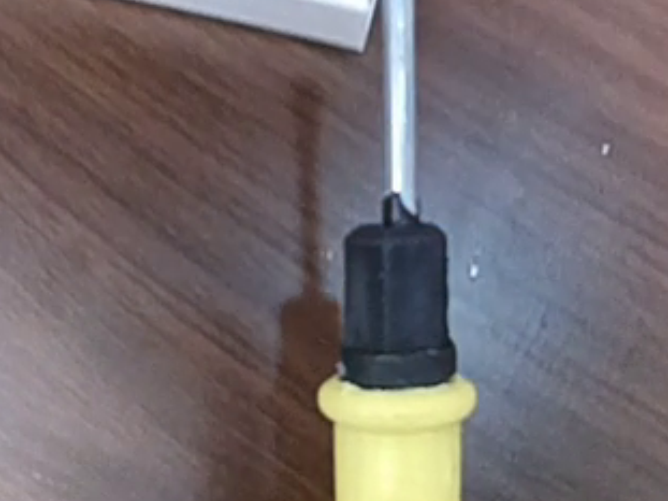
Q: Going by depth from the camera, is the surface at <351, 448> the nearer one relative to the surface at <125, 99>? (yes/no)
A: Yes.
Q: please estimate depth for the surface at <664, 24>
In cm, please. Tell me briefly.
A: 16.2 centimeters.
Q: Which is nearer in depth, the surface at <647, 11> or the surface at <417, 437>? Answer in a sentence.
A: The nearer one is the surface at <417, 437>.
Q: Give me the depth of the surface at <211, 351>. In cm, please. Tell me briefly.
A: Somewhere near 14.9 centimeters.
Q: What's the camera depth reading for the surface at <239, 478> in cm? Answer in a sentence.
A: It's roughly 14.5 centimeters from the lens.
